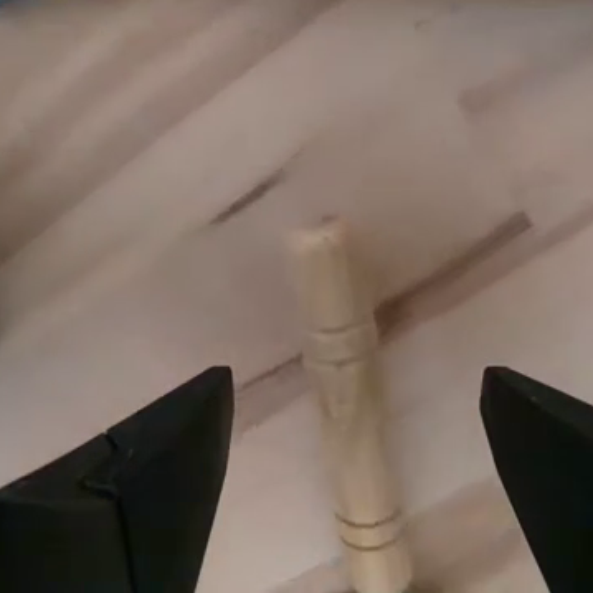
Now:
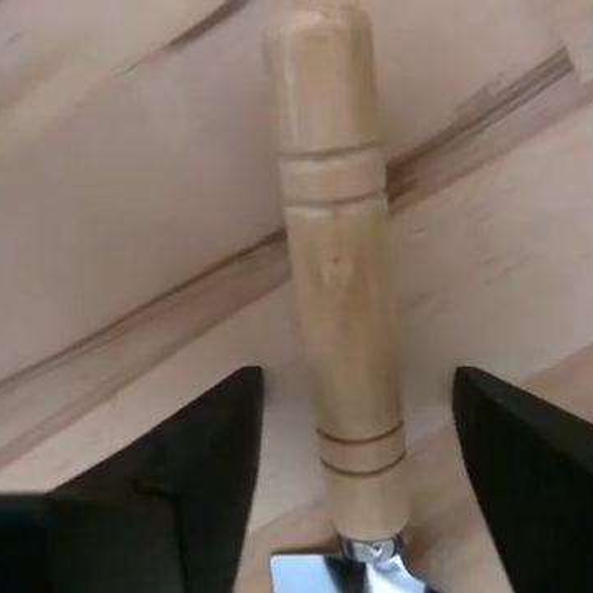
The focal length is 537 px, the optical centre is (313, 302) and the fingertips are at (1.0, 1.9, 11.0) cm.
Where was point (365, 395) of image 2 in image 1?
[368, 491]
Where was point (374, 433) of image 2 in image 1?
[376, 519]
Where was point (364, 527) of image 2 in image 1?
[372, 586]
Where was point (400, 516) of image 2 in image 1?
[403, 575]
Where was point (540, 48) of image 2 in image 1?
[504, 212]
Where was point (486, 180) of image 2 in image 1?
[467, 311]
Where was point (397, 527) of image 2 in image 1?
[400, 585]
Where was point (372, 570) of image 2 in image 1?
out of view
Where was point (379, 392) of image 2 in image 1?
[379, 490]
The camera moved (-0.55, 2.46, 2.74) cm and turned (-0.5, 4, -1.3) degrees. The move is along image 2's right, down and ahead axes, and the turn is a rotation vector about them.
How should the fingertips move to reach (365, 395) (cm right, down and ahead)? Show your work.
Match in image 1: (368, 491)
Lens distortion: small
Without the rotation = (368, 491) rotated by (0.5, -4, 1.3) degrees = (326, 486)
Parallax in y = 486 − 395 = 91 px
Pixels from centre = 486 − 302 = 184 px
Depth = (focal length × move down − pixels from centre × move ahead) ÷ parallax = (537 × 2.46 − 184 × 2.74) ÷ 91 = (1321.02 − 504.16) ÷ 91 = 816.86 ÷ 91 = 9.0 cm
Right of the camera = (x − centre x) × depth ÷ focal length = (365 − 313) × 9.0 ÷ 537 = 0.9 cm
Down from the camera = (y − centre y) × depth ÷ focal length = (395 − 302) × 9.0 ÷ 537 = 1.6 cm
From the fingertips = (right, down, depth) − fingertips = (0.9, 1.6, 9.0) − (1.0, 1.9, 11.0) = (-0.1, -0.3, -2.0) cm
Would closing now pinch that exact spot? maybe
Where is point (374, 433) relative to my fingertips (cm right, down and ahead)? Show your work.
Match in image 1: (376, 519)
Lens distortion: small
Without the rotation = (376, 519) rotated by (0.5, -4, 1.3) degrees = (333, 513)
Parallax in y = 513 − 433 = 80 px
Pixels from centre = 513 − 302 = 211 px
Depth = (focal length × move down − pixels from centre × move ahead) ÷ parallax = (537 × 2.46 − 211 × 2.74) ÷ 80 = (1321.02 − 578.14) ÷ 80 = 742.88 ÷ 80 = 9.3 cm
Right of the camera = (x − centre x) × depth ÷ focal length = (374 − 313) × 9.3 ÷ 537 = 1.1 cm
Down from the camera = (y − centre y) × depth ÷ focal length = (433 − 302) × 9.3 ÷ 537 = 2.3 cm
From the fingertips = (right, down, depth) − fingertips = (1.1, 2.3, 9.3) − (1.0, 1.9, 11.0) = (0.1, 0.4, -1.7) cm
Would closing now pinch that exact spot? yes
